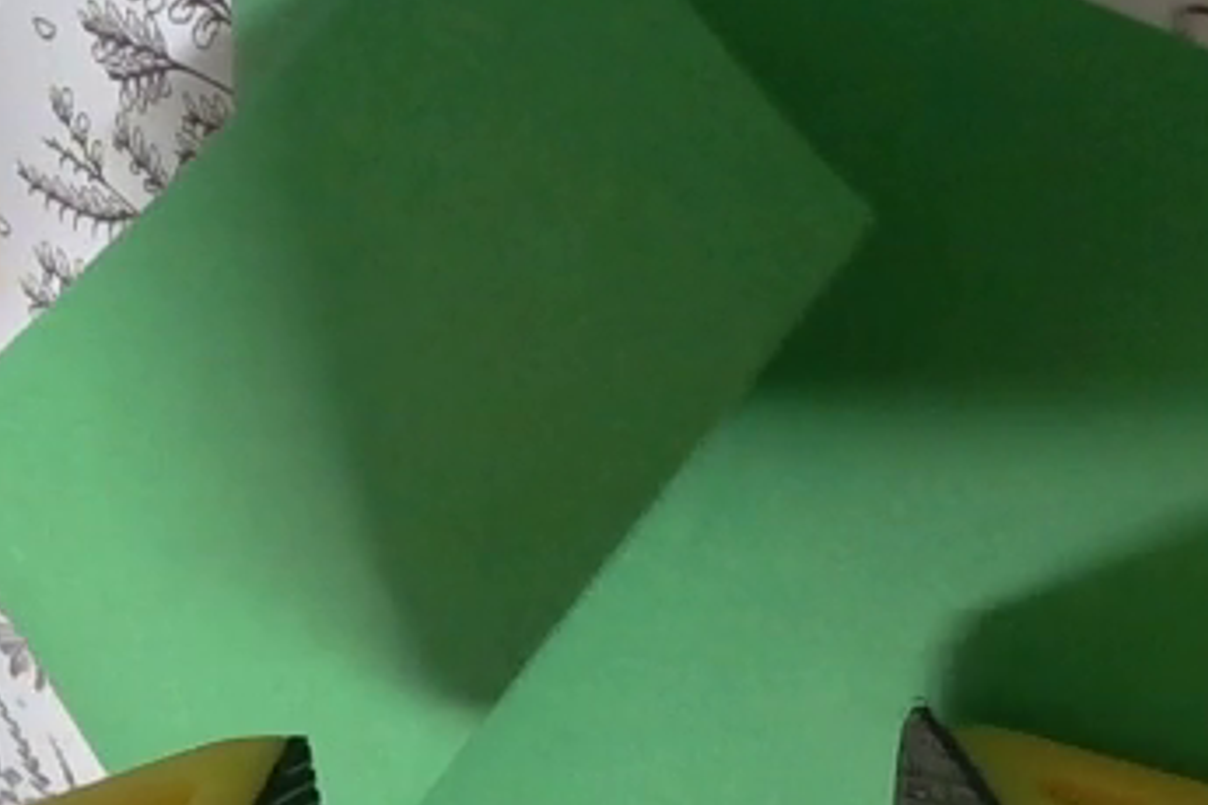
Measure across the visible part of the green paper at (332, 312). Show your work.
Real span ≈ 4.0 cm
Edge pixels: (179, 183), (610, 546)
Span in pixels = sqrt((610 - 179)^2 + (546 - 183)^2) = 563 px
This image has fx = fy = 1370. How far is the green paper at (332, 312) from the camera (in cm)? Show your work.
Distance from the camera = focal length * real span / span in pixels = 1370 * 4.0 / 563 = 9.7 cm
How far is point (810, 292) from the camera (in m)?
0.086
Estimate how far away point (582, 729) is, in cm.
12.3
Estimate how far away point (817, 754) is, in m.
0.105
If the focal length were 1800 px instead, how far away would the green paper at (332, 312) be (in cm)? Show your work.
Distance from the camera = focal length * real span / span in pixels = 1800 * 4.0 / 563 = 12.8 cm
